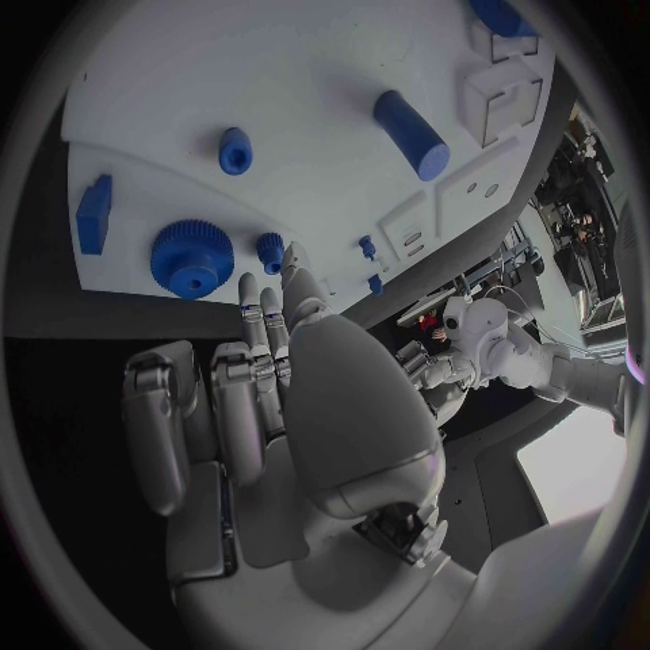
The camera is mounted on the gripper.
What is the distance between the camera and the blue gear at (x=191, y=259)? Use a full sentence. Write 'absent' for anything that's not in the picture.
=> The camera's distance to the blue gear at (x=191, y=259) comes out to 94 mm.
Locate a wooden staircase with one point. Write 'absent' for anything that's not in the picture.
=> absent
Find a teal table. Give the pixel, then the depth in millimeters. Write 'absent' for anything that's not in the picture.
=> absent
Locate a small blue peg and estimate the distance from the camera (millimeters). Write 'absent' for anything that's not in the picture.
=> (x=367, y=247), 175 mm
